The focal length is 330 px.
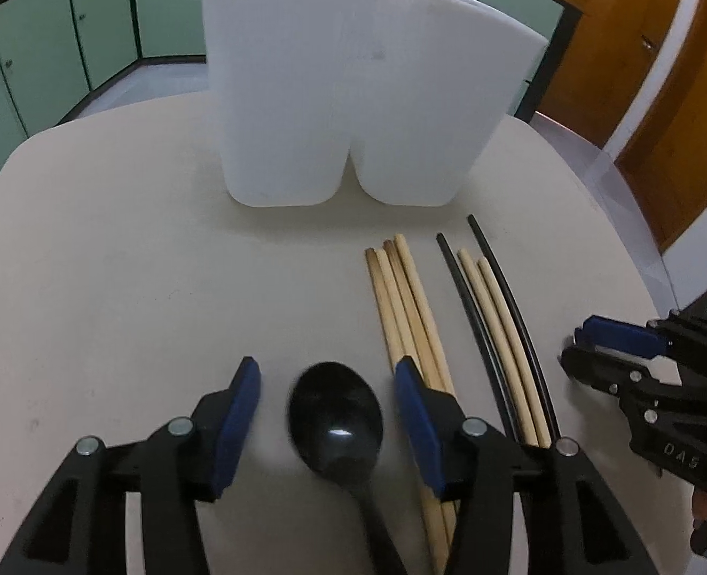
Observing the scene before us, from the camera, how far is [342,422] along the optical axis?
96 mm

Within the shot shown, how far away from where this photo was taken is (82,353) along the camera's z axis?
4.26 inches

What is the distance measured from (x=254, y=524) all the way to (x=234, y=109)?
163mm

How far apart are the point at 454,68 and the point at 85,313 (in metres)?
0.20

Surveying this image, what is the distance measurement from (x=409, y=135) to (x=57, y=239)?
205 mm

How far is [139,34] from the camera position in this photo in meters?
1.09

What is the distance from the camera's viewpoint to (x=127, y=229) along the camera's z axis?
0.476ft

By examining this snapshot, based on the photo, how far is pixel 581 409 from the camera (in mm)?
141

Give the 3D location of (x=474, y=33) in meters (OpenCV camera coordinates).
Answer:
(0.050, -0.098, 0.093)

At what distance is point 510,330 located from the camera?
0.505 ft

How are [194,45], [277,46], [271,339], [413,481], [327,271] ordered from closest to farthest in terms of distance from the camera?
1. [277,46]
2. [413,481]
3. [271,339]
4. [327,271]
5. [194,45]

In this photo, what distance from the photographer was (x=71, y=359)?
0.345 feet

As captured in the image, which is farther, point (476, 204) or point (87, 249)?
point (476, 204)

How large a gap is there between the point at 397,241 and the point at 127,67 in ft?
6.52

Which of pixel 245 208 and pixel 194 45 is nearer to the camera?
pixel 245 208

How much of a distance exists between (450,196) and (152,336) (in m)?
0.18

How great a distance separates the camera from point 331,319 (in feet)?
0.47

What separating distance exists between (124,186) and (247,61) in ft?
0.41

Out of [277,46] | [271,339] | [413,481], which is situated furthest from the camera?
[271,339]

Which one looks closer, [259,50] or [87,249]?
[259,50]

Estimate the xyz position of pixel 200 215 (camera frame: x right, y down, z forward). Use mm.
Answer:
(-81, -38, 158)

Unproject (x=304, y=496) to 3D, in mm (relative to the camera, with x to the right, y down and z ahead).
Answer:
(-17, 77, 103)

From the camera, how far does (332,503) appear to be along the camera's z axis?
103mm
